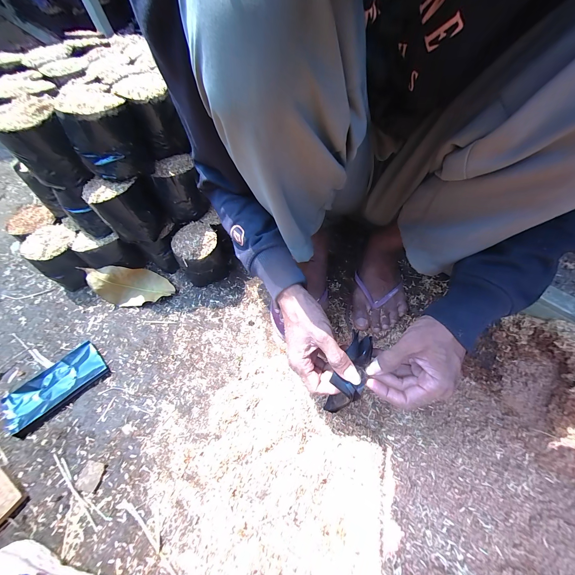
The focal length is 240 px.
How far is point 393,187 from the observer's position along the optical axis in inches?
13.89

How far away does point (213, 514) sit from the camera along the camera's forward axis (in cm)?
33.3

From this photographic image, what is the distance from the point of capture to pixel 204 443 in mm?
383

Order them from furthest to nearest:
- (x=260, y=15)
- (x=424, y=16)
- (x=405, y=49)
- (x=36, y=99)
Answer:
(x=36, y=99)
(x=405, y=49)
(x=424, y=16)
(x=260, y=15)

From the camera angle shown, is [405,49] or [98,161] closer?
[405,49]

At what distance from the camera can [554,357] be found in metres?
0.402

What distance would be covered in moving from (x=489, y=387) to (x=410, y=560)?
11.28 inches

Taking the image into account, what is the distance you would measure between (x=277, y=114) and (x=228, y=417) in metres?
0.418

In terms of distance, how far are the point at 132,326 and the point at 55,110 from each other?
364 mm

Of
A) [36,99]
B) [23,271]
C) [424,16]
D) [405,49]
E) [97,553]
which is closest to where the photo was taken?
[424,16]

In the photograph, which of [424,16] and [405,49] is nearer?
[424,16]

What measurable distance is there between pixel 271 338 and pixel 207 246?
0.716ft

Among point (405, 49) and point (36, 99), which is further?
point (36, 99)

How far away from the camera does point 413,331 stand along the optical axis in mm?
275

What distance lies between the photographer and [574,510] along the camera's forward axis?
0.252 meters

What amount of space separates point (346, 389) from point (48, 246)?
58.8 cm

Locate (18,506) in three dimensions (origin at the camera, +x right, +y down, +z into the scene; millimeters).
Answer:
(-377, 307, 342)

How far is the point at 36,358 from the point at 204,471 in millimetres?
392

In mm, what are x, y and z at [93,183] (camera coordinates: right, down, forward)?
(-324, -174, 407)

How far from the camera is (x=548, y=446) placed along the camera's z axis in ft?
1.013

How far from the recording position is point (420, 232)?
0.330 m

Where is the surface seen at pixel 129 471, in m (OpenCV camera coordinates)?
(-0.238, 0.278, 0.367)

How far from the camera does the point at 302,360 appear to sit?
11.75 inches
